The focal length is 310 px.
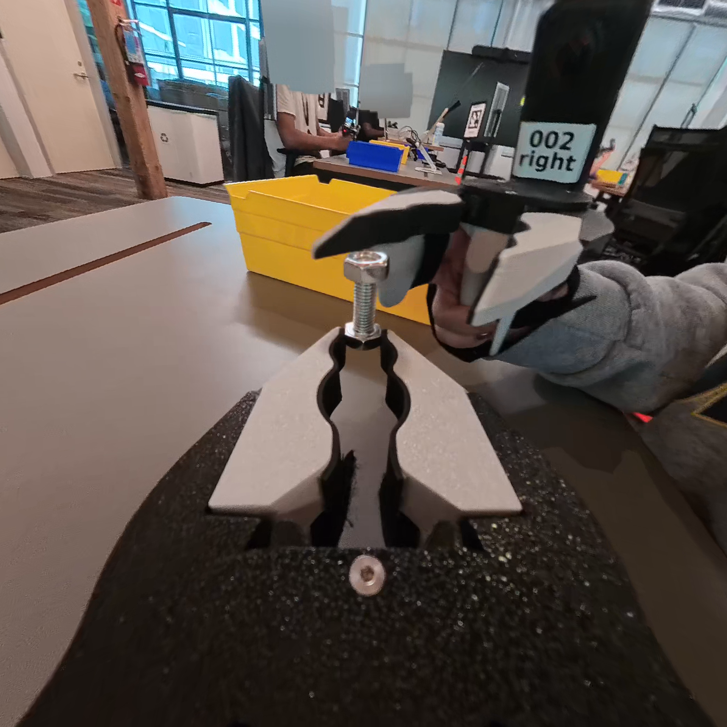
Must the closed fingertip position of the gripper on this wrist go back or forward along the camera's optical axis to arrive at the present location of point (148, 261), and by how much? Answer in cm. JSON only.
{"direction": "forward", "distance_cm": 24.8}

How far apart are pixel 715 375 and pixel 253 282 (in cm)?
44.0

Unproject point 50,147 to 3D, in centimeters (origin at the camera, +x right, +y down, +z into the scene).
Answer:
(-329.5, -227.9, 321.2)

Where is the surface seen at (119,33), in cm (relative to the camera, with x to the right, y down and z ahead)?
(-190.2, -257.1, 237.7)

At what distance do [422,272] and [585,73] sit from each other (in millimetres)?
119

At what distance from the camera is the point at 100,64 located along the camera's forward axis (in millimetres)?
3637

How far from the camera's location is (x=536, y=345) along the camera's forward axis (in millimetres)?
228

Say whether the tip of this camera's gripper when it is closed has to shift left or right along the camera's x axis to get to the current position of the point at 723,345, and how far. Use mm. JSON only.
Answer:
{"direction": "right", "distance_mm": 259}

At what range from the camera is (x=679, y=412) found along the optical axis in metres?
0.216

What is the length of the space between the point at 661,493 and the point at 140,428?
355 mm

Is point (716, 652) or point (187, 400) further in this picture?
point (187, 400)

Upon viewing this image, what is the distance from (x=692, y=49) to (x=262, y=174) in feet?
21.504

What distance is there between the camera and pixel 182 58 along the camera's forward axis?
4679 mm

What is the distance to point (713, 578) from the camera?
0.556 ft

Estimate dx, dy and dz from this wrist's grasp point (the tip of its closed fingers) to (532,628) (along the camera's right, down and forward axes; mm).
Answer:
(24, 54, -108)

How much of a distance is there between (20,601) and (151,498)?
13.4 centimetres

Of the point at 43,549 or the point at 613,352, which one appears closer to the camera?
the point at 43,549

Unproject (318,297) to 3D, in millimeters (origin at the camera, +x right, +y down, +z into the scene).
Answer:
(-57, -83, 381)

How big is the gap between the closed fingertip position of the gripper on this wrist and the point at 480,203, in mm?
105

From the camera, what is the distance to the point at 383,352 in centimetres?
12.4

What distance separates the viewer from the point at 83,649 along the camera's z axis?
4.5cm

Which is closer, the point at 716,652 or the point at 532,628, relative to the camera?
the point at 532,628

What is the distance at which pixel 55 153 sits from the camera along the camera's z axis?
3.283 meters

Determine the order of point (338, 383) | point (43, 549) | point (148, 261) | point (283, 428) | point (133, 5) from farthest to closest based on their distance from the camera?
1. point (133, 5)
2. point (148, 261)
3. point (43, 549)
4. point (338, 383)
5. point (283, 428)

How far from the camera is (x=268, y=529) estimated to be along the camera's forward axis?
6.2cm

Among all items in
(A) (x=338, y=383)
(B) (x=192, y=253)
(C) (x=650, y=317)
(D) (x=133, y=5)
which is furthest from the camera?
(D) (x=133, y=5)

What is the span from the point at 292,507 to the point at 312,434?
0.76 inches
